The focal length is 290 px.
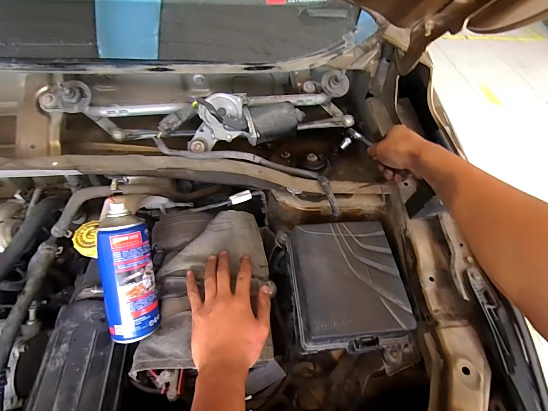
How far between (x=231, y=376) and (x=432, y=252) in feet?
1.159

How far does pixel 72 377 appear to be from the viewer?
0.369 meters

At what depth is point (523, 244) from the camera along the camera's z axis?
0.869 feet

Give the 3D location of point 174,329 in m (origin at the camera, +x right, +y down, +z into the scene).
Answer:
(-0.141, 0.176, 0.407)

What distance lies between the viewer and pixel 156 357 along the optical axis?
388mm

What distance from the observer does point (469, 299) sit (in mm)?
395

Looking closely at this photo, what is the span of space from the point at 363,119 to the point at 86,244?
574mm

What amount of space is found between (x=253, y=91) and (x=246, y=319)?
18.88 inches

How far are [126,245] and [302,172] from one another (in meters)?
0.299

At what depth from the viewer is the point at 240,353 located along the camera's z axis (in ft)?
1.219

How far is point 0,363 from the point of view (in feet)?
1.255

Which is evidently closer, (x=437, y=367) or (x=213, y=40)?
(x=437, y=367)

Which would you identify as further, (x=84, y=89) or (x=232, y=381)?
(x=84, y=89)

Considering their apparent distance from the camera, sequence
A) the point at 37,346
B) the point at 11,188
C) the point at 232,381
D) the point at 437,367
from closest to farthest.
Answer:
1. the point at 232,381
2. the point at 437,367
3. the point at 37,346
4. the point at 11,188

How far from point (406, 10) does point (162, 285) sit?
1.754 ft

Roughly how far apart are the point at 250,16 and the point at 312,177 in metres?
0.291

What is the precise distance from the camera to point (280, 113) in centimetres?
47.9

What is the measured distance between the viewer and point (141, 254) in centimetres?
39.3

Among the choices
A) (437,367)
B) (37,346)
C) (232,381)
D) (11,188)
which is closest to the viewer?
(232,381)

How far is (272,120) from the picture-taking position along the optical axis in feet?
1.576

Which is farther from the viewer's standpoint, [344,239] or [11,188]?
[11,188]

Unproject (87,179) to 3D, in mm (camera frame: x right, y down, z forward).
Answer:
(-418, -57, 645)

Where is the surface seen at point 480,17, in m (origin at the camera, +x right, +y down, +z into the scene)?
(0.259, -0.235, 0.359)
